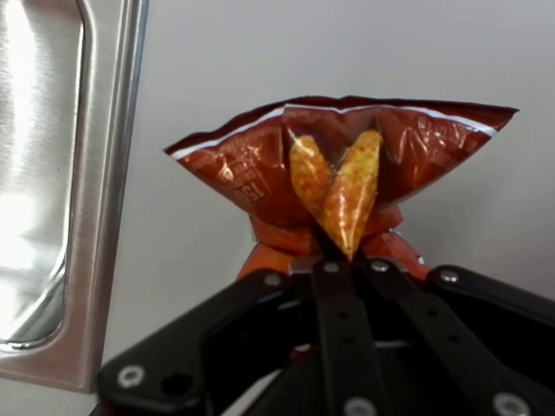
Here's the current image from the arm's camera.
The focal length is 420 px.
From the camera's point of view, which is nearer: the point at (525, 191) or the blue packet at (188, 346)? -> I can't answer that: there isn't a blue packet in the photo.
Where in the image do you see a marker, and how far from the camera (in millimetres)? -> I don't see any marker in this image.
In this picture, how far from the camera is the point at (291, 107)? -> It's 148 mm away.
